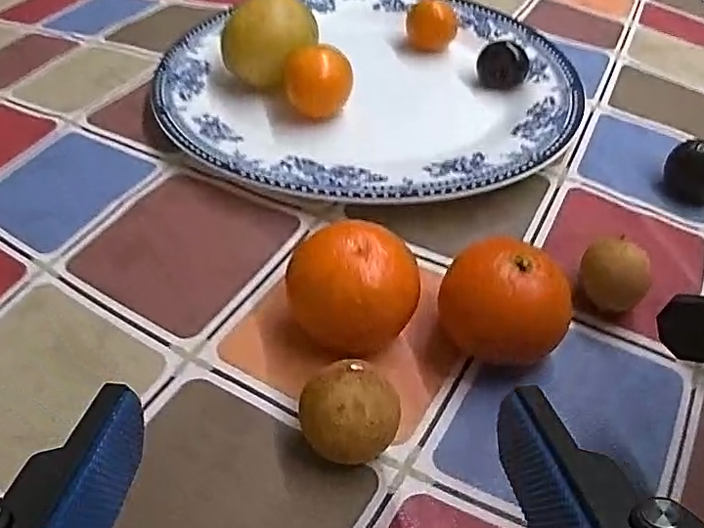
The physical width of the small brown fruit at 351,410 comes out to 3 centimetres.
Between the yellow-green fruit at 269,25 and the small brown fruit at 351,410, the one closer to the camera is the small brown fruit.
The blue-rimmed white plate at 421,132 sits 27 centimetres from the camera.
